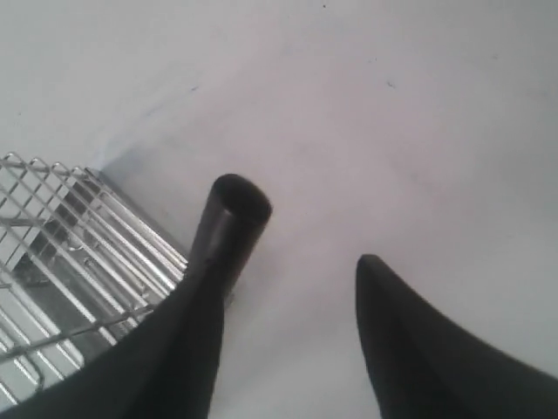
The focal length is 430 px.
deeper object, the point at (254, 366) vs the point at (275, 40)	The point at (275, 40).
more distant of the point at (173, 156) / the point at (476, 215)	The point at (173, 156).
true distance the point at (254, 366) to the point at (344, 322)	2.6 in.
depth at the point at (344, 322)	10.8 in.
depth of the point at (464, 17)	11.6 in.
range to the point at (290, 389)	10.9 in.
